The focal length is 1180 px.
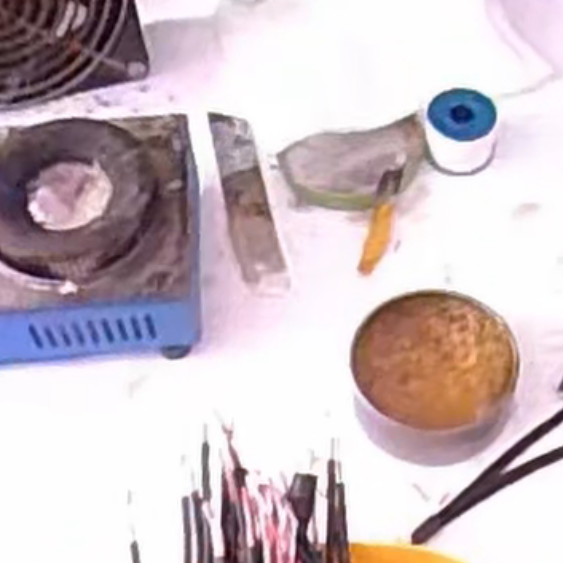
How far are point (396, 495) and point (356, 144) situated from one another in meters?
0.172

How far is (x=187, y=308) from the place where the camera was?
0.468m

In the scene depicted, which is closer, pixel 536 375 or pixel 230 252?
pixel 536 375

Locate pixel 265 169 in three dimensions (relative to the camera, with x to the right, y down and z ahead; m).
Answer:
(-0.007, -0.049, 0.535)

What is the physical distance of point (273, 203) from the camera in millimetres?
525

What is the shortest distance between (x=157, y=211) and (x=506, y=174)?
15.8 centimetres

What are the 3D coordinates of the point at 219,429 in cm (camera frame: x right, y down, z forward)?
(-2.1, 5.1, 40.8)

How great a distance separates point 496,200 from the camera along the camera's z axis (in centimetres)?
51.7

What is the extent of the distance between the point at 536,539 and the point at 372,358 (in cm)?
9.5

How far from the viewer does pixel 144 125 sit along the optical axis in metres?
0.496

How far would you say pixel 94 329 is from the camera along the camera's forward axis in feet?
1.514

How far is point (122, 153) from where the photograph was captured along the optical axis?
469 millimetres

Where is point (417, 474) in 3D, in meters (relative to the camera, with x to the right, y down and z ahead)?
(0.052, 0.074, 0.445)

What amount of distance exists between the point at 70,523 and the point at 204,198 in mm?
161

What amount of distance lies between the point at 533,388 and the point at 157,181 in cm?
16.8

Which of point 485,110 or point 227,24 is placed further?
point 227,24

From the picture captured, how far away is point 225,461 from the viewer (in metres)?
0.405

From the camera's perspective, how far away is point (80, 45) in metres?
0.556

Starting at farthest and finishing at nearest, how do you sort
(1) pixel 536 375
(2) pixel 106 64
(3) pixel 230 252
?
1. (2) pixel 106 64
2. (3) pixel 230 252
3. (1) pixel 536 375

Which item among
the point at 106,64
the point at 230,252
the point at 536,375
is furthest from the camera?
the point at 106,64

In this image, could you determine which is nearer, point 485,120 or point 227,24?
point 485,120

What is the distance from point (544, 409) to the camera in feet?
1.482

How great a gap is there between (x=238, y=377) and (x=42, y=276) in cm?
8.6
